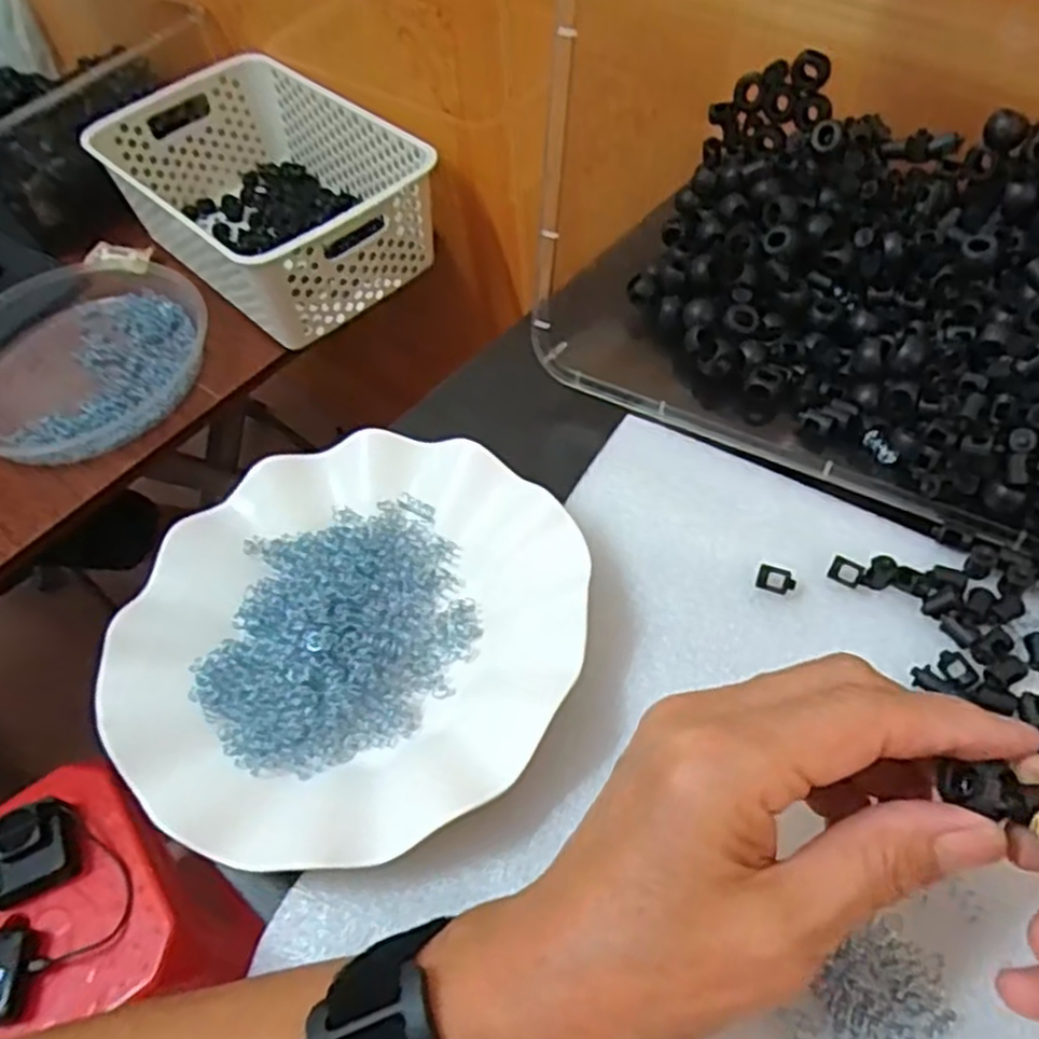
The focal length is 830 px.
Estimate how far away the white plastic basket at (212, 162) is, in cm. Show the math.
Opposite edges: (155, 90), (399, 290)
Real span ≈ 30.0 cm
Span in pixels = √((399 − 155)² + (290 − 90)²) = 315 px
Distance from the camera = focal length × real span ÷ span in pixels = 830 × 30.0 ÷ 315 = 79.0 cm
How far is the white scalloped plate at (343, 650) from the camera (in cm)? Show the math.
Opposite edges: (101, 650), (584, 650)
Real span ≈ 18.9 cm
Span in pixels = 584 − 101 = 483 px
Distance from the camera = focal length × real span ÷ span in pixels = 830 × 18.9 ÷ 483 = 32.5 cm
